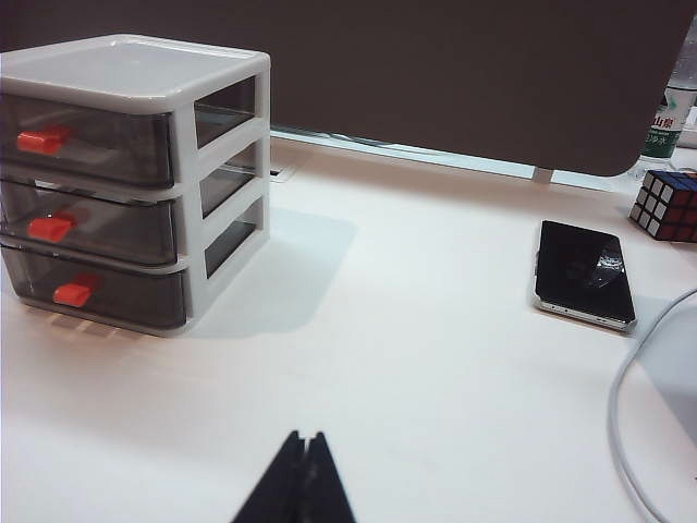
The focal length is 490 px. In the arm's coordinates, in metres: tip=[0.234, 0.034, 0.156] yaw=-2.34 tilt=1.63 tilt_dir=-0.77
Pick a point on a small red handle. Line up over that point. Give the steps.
Small red handle: at (50, 229)
Where the gripper would land: below the image
Gap right in the image ≈ -0.161 m
Gap up in the image ≈ 0.186 m
Image right, in the arm's axes = (cos(yaw), sin(yaw)) = (cos(-2.34), sin(-2.34)) = (-0.696, -0.718)
Image up, in the arm's axes = (-sin(yaw), cos(yaw)) = (0.718, -0.696)
Move = gap right × image right + gap up × image up = -0.161 × (-0.696, -0.718) + 0.186 × (0.718, -0.696) = (0.246, -0.014) m
Target = tip + move = (0.234, 0.034) + (0.246, -0.014) = (0.480, 0.020) m
Distance to move = √(0.246² + (-0.014)²) = 0.246 m
Lined up before moving (within 0.02 m)? 0.246 ≥ 0.02, so no
